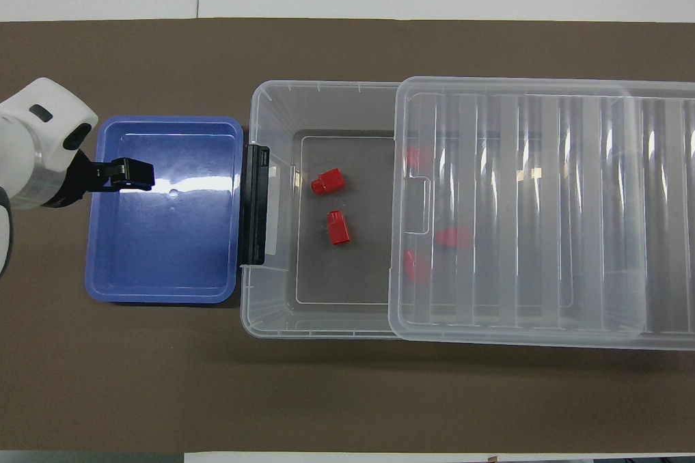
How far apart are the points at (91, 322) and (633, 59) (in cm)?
110.9
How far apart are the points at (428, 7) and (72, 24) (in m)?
0.694
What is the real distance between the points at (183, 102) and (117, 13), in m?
0.232
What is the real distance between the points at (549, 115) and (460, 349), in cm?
42.7
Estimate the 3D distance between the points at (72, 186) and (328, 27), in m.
0.560
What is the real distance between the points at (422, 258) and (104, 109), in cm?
67.5
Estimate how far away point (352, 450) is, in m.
0.814
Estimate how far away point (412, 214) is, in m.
0.761
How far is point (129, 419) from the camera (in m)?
0.810
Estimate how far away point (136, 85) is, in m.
0.886
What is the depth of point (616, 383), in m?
0.819
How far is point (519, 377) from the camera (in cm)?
82.2
